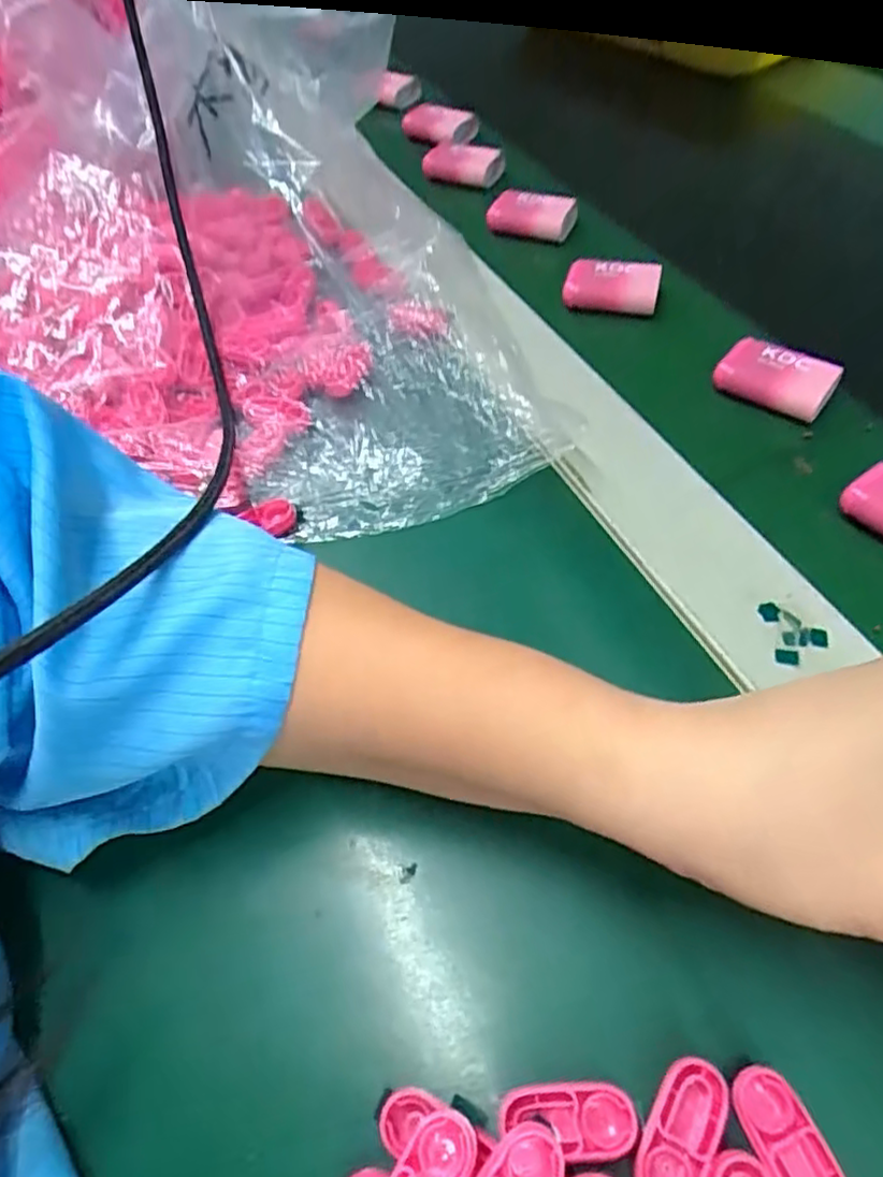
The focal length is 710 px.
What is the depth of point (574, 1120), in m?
0.18
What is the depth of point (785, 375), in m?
0.33
